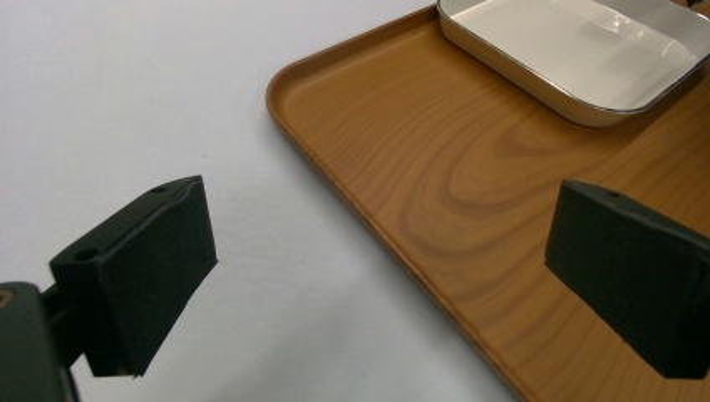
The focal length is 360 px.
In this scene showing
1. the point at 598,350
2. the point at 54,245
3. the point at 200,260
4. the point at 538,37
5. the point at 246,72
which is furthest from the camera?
the point at 538,37

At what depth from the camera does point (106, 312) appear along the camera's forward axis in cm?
6.3

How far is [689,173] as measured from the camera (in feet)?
0.646

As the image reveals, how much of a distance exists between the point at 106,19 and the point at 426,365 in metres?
0.314

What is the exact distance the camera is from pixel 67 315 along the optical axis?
6.2cm

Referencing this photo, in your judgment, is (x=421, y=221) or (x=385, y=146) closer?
(x=421, y=221)

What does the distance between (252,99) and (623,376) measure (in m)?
0.227

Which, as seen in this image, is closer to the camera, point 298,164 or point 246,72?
point 298,164

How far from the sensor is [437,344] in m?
0.147

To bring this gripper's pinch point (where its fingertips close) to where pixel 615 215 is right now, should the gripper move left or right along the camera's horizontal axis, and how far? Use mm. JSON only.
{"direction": "right", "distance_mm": 44}

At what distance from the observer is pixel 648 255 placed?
2.64 inches

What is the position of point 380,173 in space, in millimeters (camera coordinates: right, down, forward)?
(13, -15, 190)

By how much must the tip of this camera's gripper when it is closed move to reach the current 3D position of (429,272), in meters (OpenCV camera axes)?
(0.023, 0.029, 0.049)

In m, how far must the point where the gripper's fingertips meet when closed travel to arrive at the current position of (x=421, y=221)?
0.067

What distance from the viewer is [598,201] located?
79 millimetres

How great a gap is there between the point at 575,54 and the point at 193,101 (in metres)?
0.258

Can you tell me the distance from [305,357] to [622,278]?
112 mm

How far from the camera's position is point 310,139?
0.201m

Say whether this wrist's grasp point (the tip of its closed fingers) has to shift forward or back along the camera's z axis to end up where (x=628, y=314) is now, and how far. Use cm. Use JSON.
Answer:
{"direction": "back", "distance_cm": 4.0}

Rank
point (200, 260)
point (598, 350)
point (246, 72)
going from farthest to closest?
point (246, 72) > point (598, 350) > point (200, 260)

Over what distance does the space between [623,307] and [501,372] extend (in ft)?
0.243

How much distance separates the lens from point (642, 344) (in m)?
0.069

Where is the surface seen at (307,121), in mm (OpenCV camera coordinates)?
(-28, -46, 209)

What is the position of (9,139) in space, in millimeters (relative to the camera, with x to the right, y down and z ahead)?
(-190, -34, 198)

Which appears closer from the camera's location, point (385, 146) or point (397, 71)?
point (385, 146)

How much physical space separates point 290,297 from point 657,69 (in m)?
0.282

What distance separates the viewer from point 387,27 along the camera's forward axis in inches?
9.75
